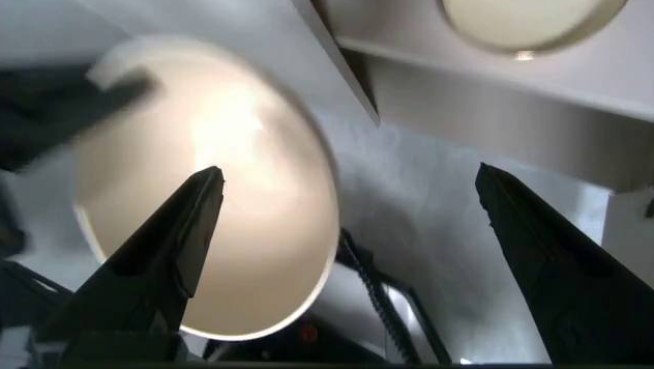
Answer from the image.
What's nearer the camera in this picture, the spot at (173,31) or the spot at (221,278)?
The spot at (221,278).
Say the depth of the spot at (100,159).
That's 20cm.
depth from camera for the spot at (225,119)
It's roughly 21cm from the lens.
Tell me if the spot at (474,283) is farther away than the spot at (228,85). Reply YES or NO.
YES
Depth of the spot at (203,68) from the viewer?
Around 18cm.
how far the spot at (221,278) from the spot at (100,159)
About 10cm apart.
How far are the spot at (225,119) and the spot at (173,31) from each other?
It's about 35cm.
